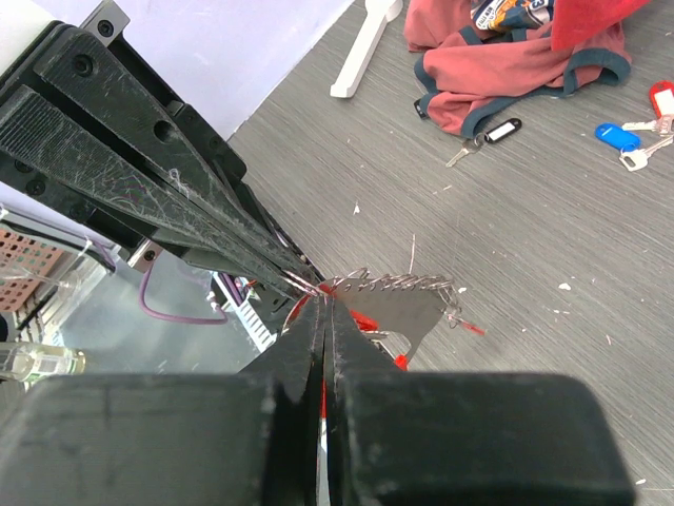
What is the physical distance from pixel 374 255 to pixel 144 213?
0.41m

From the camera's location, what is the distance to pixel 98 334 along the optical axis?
75.6cm

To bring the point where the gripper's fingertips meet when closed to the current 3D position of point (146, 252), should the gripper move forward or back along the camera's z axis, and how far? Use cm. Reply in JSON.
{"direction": "forward", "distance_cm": 6.1}

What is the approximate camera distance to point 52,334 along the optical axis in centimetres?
82.4

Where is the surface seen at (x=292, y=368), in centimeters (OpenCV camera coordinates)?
(-0.8, 2.2, 8.3)

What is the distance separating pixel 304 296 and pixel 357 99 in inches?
21.86

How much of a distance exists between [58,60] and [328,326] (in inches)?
4.93

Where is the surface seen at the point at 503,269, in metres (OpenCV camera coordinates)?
(0.196, 0.013, 0.468)

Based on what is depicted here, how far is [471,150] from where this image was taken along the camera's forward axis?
53.4 centimetres

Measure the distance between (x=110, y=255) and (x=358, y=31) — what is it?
623 mm

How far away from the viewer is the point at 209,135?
0.652ft

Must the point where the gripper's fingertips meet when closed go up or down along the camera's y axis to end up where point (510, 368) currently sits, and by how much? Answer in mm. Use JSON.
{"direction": "down", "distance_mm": 99}

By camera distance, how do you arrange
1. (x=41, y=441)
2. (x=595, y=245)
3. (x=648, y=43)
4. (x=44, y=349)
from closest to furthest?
(x=41, y=441)
(x=595, y=245)
(x=648, y=43)
(x=44, y=349)

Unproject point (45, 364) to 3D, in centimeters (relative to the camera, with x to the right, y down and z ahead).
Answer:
(-47.7, 17.8, 68.3)

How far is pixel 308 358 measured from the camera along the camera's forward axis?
0.09m

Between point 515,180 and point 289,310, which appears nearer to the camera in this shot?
point 515,180

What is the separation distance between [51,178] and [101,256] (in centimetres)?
71.7

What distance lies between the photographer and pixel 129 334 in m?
0.72

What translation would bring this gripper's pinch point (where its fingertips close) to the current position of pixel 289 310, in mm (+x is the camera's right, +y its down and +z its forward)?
(-57, 56, 429)

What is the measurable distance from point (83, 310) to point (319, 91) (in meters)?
0.61

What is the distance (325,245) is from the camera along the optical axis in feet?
1.94

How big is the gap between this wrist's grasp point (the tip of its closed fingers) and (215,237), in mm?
51

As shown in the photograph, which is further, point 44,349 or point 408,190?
point 44,349

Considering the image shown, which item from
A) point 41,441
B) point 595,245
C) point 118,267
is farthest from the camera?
point 118,267

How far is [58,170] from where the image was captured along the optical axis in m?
0.14

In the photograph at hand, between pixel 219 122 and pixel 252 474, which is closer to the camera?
pixel 252 474

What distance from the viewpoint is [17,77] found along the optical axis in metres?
0.14
